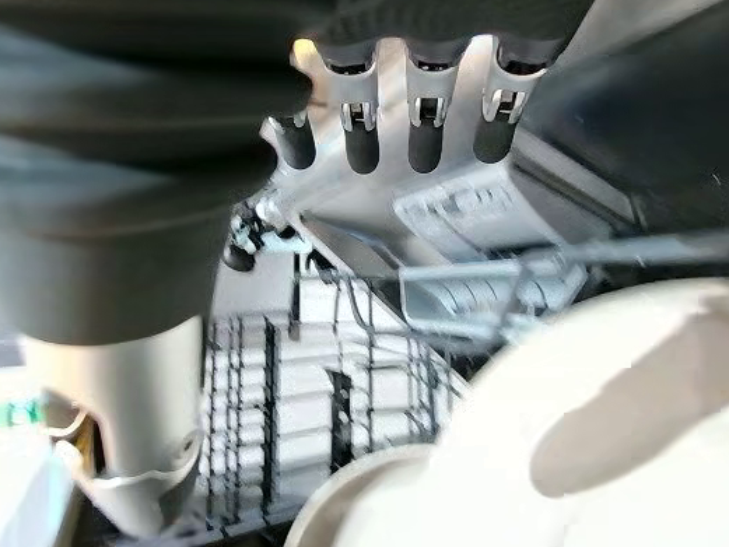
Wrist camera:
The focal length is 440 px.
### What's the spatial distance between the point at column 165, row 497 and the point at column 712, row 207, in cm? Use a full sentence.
The direct distance between the point at column 165, row 497 and the point at column 712, row 207 works out to 22.1 centimetres.

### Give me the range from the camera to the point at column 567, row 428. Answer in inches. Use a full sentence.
The point at column 567, row 428 appears at a camera distance of 6.7 inches.

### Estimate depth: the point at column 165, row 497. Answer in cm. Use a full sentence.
From the viewpoint of this photo, the point at column 165, row 497 is 9.2 centimetres away.

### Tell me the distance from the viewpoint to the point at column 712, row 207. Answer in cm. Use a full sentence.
The camera sees the point at column 712, row 207 at a depth of 18.5 centimetres.

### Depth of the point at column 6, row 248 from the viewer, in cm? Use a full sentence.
The range from the camera to the point at column 6, row 248 is 5.8 centimetres.

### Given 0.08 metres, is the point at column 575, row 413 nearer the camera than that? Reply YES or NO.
NO

